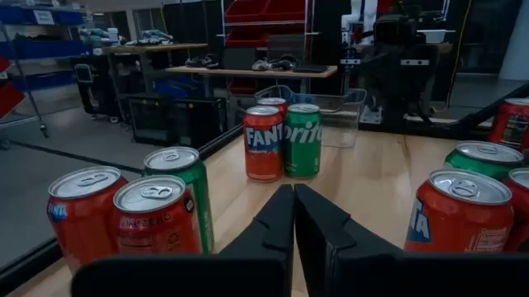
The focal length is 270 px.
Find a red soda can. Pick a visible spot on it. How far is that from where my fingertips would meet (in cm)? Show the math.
Where the fingertips would meet: at (291, 197), depth ≈ 11.0 cm
Red soda can: at (263, 120), depth ≈ 41.6 cm
Forward = object depth - fingertip depth = 41.6 - 11.0 = 30.6 cm
Right of the fingertips ≈ -1.5 cm
Down from the fingertips ≈ -6.6 cm
Total distance = √(forward² + right² + down²) = √(30.6² + (-1.5)² + (-6.6)²) = 31.3 cm
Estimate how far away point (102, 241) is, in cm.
21.3
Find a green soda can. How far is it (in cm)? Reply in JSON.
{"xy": [485, 157], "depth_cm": 25.3}
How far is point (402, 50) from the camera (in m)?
0.54
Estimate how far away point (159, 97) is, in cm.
285.6
